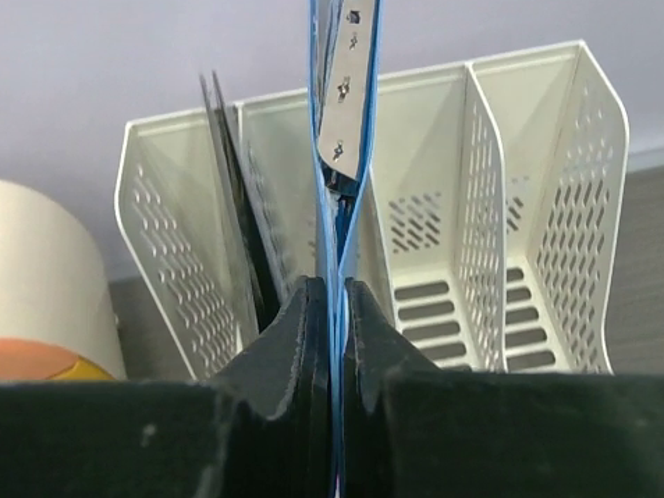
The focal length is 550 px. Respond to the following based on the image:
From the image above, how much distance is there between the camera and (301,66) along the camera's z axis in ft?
1.627

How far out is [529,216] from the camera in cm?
51.7

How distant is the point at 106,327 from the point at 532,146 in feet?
1.269

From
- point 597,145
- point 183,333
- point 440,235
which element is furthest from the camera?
point 440,235

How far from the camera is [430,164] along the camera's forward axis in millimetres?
445

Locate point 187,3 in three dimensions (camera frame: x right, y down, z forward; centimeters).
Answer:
(-11.6, -19.8, 43.2)

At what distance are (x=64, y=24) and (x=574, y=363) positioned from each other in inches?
20.52

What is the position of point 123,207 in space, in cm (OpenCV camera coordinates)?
(-13.4, -2.7, 35.2)

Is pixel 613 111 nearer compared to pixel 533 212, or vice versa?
pixel 613 111

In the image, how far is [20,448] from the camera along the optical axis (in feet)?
0.106

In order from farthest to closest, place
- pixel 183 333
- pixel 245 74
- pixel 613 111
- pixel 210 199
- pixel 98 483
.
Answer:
pixel 245 74 → pixel 210 199 → pixel 183 333 → pixel 613 111 → pixel 98 483

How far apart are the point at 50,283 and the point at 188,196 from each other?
0.122 meters

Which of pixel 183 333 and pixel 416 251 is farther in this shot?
pixel 416 251

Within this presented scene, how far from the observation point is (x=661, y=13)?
0.502 metres

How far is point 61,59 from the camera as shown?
456 mm

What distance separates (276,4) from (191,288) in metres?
0.246

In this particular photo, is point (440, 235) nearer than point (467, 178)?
No

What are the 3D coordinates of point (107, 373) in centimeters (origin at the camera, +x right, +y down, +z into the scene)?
(-17.2, 9.5, 42.6)

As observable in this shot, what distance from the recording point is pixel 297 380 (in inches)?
3.21

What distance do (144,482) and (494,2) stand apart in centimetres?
52.0

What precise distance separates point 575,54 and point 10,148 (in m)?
0.500

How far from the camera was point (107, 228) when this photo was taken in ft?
2.066

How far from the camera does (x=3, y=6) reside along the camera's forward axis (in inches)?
16.27
